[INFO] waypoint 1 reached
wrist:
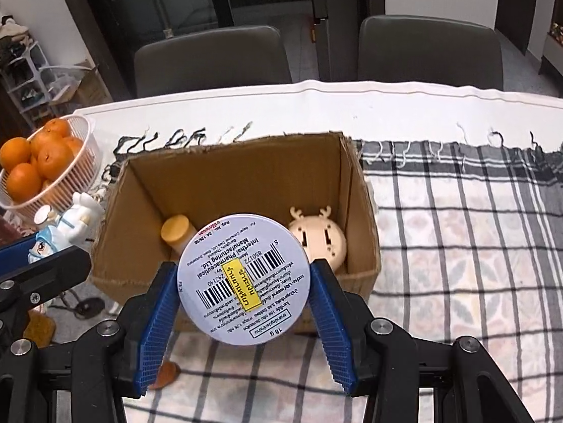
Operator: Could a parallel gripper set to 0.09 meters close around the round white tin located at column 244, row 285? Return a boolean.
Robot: True
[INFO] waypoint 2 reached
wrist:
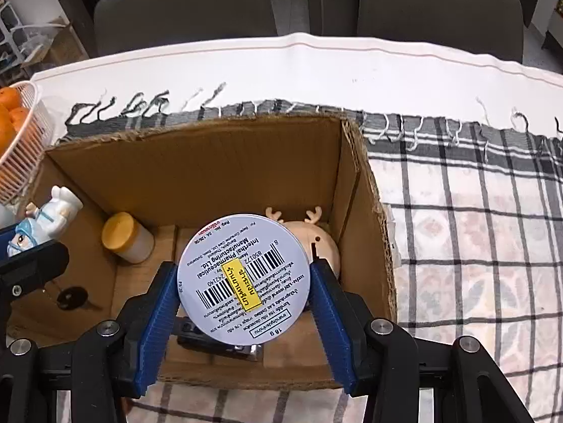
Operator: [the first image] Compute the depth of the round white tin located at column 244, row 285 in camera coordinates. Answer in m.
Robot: Estimated at 0.105 meters.
